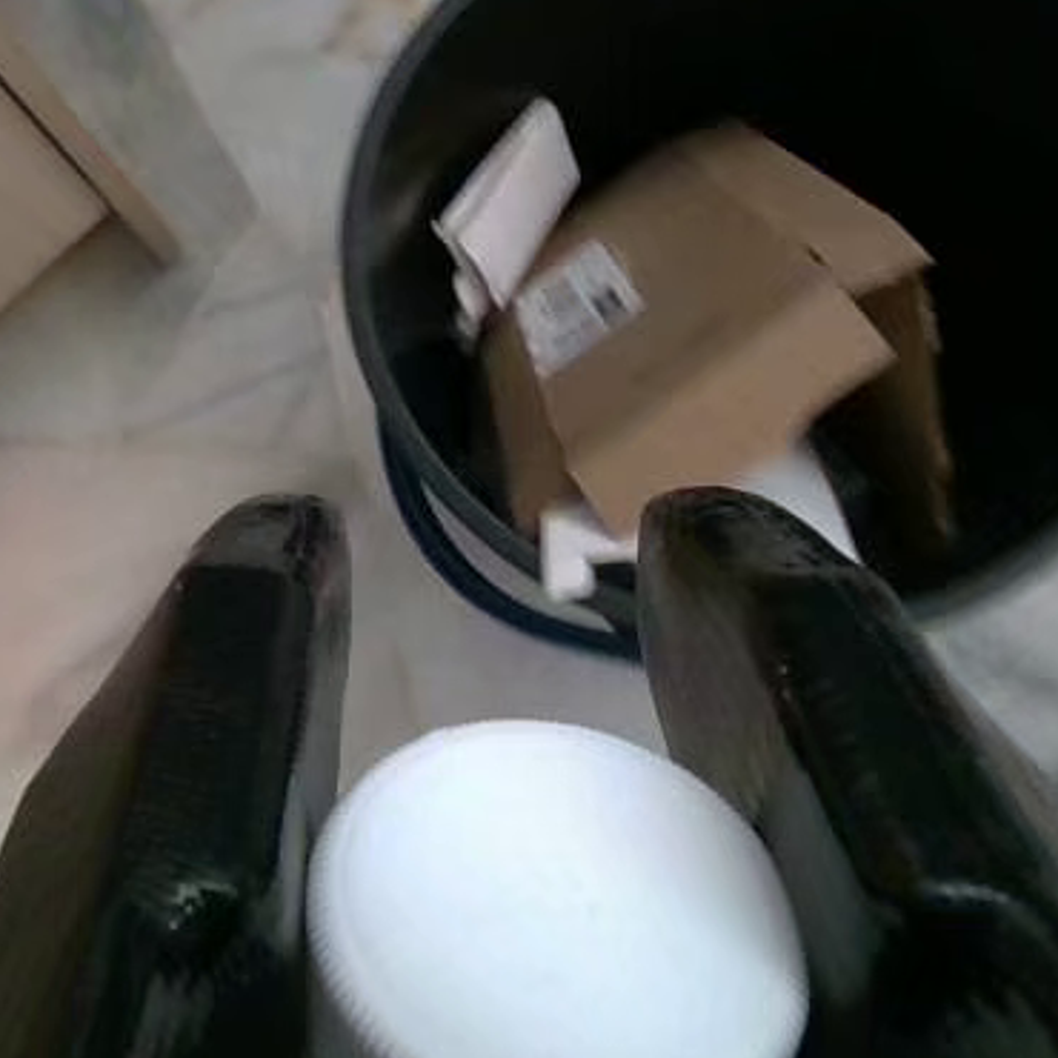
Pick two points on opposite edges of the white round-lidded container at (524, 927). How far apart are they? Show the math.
Actual size ≈ 2.7 cm
Endpoints: (310, 927), (796, 927)
Size in pixels = 796 − 310 = 486 px
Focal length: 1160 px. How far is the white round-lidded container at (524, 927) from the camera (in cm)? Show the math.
Distance = focal length × actual size / size in pixels = 1160 × 2.7 / 486 = 6.4 cm
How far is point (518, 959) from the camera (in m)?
0.06
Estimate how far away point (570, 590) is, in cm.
38.3
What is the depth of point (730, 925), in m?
0.06
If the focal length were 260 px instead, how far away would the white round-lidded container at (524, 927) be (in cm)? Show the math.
Distance = focal length × actual size / size in pixels = 260 × 2.7 / 486 = 1.4 cm
